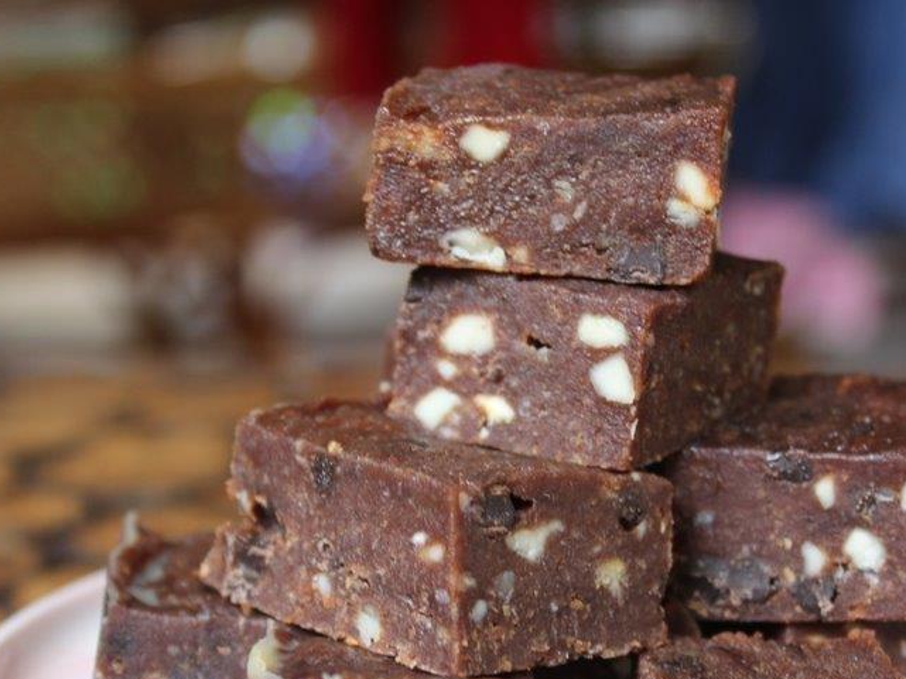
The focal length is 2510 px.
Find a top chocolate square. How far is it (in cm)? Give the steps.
Location: (550, 174)
Edge pixels: (373, 171), (724, 174)
Span in pixels = sqrt((724 - 373)^2 + (174 - 171)^2) = 351 px
True span: about 3.9 cm
Depth = focal length * true span / span in pixels = 2510 * 3.9 / 351 = 27.9 cm
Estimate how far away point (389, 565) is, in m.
0.272
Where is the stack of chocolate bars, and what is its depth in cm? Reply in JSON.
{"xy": [573, 544], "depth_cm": 27.5}
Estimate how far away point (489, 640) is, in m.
0.268
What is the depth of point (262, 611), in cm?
28.3
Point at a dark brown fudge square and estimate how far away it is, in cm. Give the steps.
Location: (438, 545)
Edge pixels: (243, 506), (660, 585)
Span in pixels = sqrt((660 - 243)^2 + (585 - 506)^2) = 424 px
True span: about 4.7 cm
Depth = focal length * true span / span in pixels = 2510 * 4.7 / 424 = 27.8 cm
